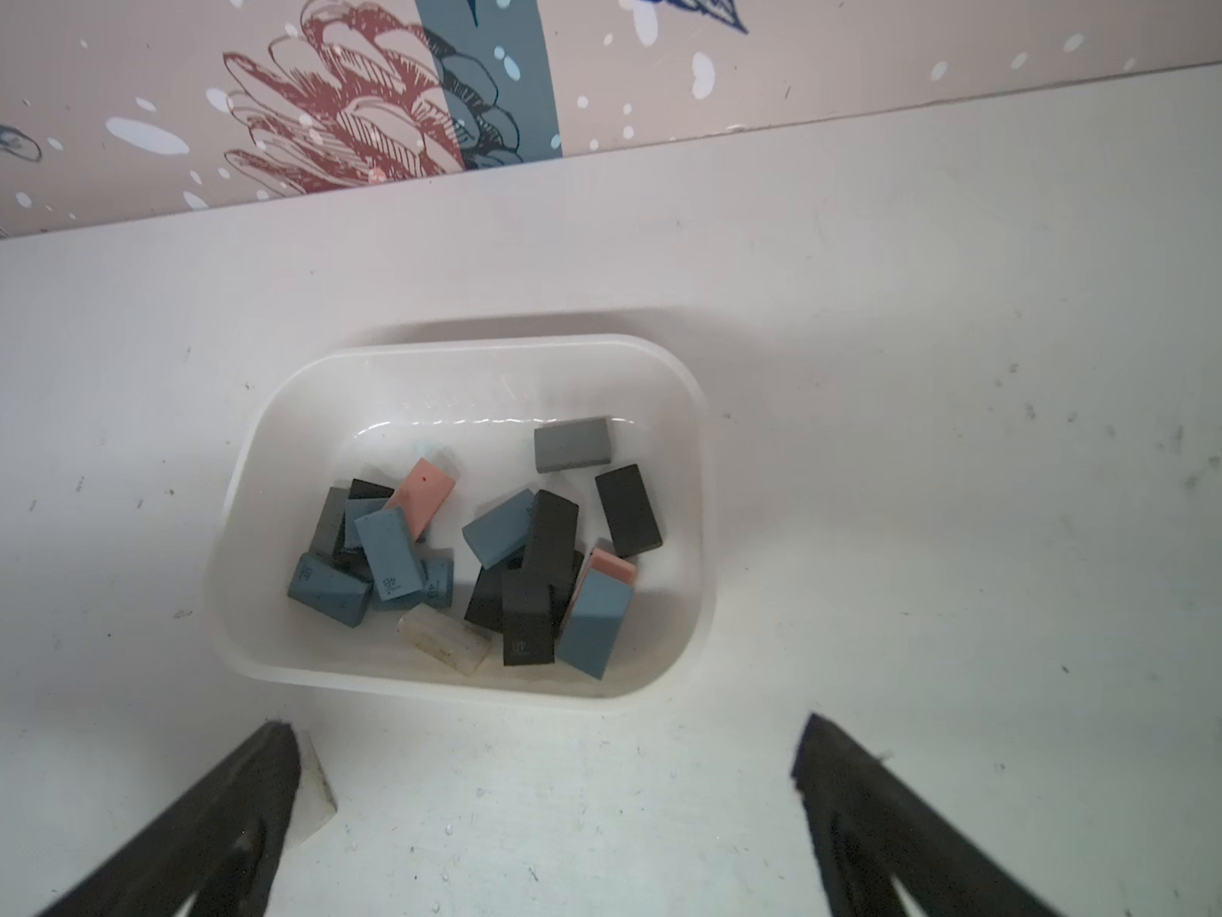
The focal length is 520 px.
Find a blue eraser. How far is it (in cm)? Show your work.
Position in the image: (498, 529)
Opposite edges: (472, 549), (531, 513)
Size in the image = √((531 − 472)² + (549 − 513)²) = 69 px
Physical size ≈ 3.8 cm
Depth = focal length × physical size ÷ size in the image = 520 × 3.8 ÷ 69 = 28.6 cm
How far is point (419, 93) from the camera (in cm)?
41.1
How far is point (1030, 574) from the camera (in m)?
0.245
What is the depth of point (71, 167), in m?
0.476
